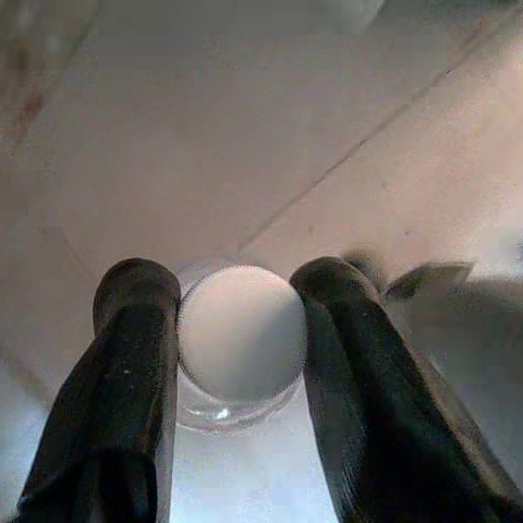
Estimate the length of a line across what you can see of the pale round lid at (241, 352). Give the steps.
Actual size ≈ 2.7 cm
Edges: (241, 266), (241, 400)
Apparent size = 400 - 266 = 134 px
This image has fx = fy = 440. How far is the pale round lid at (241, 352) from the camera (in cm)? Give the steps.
Distance from the camera = focal length × actual size / apparent size = 440 × 2.7 / 134 = 8.9 cm
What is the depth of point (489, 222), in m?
0.54
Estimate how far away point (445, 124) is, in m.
0.55
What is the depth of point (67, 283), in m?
0.70
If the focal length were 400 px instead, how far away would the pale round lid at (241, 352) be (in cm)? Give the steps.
Distance from the camera = focal length × actual size / apparent size = 400 × 2.7 / 134 = 8.1 cm
